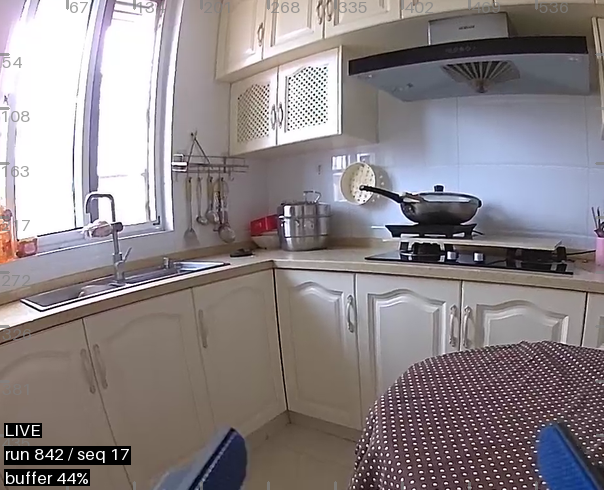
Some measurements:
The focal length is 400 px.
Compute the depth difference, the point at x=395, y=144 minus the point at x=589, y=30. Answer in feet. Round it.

3

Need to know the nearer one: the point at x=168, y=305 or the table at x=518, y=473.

table at x=518, y=473

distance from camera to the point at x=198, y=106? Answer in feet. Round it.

7

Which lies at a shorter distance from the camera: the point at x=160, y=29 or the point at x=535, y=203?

point at x=535, y=203

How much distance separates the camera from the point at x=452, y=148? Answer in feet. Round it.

6

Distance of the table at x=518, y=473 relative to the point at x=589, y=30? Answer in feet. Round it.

5

